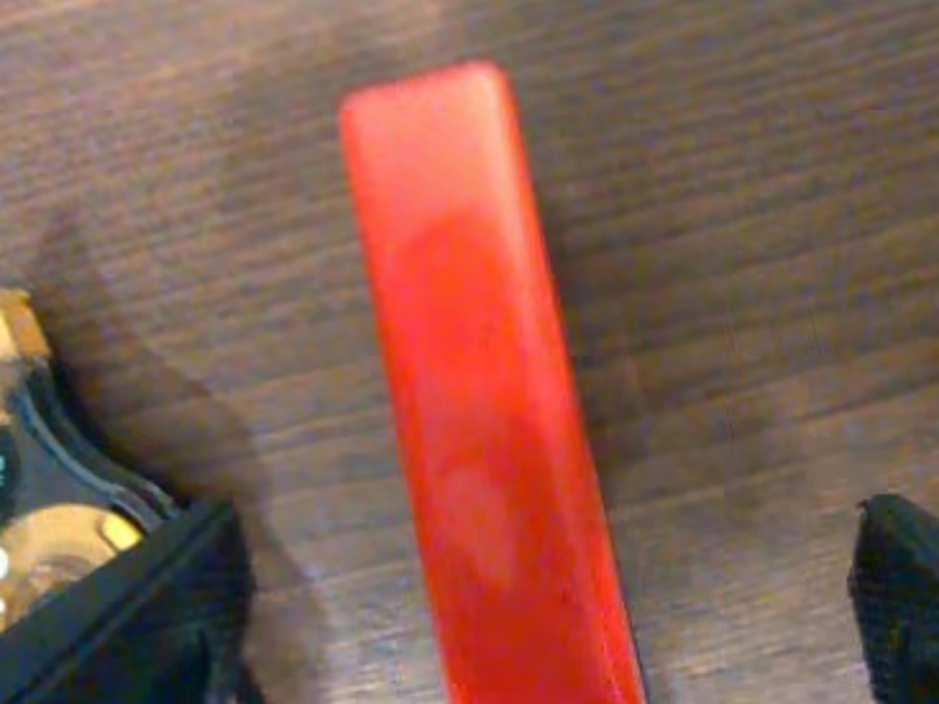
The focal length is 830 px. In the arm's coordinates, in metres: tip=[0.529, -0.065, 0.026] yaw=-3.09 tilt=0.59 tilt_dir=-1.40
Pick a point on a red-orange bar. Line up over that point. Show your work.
Red-orange bar: at (536, 638)
Going straight down, the gripper lands at: (552, 539)
Error right in the picture: about -0.002 m
Error up in the picture: about -0.011 m
Picture right, in the arm's axes = (cos(yaw), sin(yaw)) = (cos(-3.09), sin(-3.09)) = (-0.999, -0.052)
Picture up, in the arm's axes = (-sin(yaw), cos(yaw)) = (0.052, -0.999)
Move = error right * picture right + error up * picture up = -0.002 * (-0.999, -0.052) + (-0.011) * (0.052, -0.999) = (0.001, 0.011) m
Target = tip + move = (0.529, -0.065) + (0.001, 0.011) = (0.530, -0.054) m
Distance to move = sqrt(0.001^2 + 0.011^2) = 0.011 m
Lined up already (within 0.02 m)? 0.011 < 0.02, so yes
